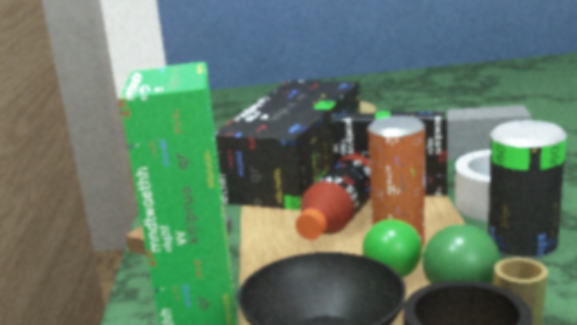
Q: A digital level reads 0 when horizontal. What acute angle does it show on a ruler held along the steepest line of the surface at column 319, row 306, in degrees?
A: 36
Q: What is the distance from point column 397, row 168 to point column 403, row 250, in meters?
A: 0.08
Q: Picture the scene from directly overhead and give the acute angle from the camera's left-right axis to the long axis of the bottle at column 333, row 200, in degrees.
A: 65
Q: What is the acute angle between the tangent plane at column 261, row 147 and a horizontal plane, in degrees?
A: 89
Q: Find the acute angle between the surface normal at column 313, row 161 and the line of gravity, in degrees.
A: 90
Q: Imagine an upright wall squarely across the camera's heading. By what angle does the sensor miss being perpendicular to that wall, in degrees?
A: 70
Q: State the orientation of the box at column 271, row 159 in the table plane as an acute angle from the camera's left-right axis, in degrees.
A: 69
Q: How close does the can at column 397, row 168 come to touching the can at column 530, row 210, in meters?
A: 0.06
